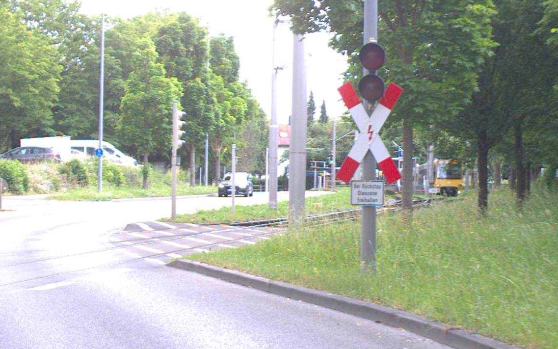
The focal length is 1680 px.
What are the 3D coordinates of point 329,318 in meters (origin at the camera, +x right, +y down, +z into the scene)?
(0.52, 1.47, 17.20)

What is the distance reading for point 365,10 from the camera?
26.9m

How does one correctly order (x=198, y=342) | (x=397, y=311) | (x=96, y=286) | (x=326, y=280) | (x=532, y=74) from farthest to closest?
(x=532, y=74), (x=96, y=286), (x=326, y=280), (x=397, y=311), (x=198, y=342)

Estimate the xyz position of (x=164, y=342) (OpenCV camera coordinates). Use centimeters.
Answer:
(-102, 148, 1487)

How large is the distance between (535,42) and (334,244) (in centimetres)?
1338

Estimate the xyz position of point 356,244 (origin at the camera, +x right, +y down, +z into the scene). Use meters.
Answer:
(1.11, 0.99, 23.97)

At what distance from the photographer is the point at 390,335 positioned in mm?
15314

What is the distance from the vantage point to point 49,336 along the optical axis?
609 inches

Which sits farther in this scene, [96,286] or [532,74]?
[532,74]

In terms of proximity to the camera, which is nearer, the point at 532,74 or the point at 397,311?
the point at 397,311

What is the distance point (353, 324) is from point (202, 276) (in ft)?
25.1

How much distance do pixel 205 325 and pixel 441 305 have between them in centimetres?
234

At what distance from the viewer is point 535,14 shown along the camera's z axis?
35656 mm

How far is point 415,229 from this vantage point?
27.2m

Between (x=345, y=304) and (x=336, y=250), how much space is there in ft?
20.7

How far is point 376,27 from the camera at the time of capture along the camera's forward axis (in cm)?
3009

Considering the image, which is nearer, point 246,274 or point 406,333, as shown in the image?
point 406,333

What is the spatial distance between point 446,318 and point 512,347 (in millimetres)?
2425

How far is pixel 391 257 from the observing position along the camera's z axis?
2258cm

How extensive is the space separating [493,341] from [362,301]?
4503 mm

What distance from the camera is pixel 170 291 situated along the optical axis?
21.1 metres

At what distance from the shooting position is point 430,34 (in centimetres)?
2784

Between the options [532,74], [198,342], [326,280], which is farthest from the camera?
[532,74]
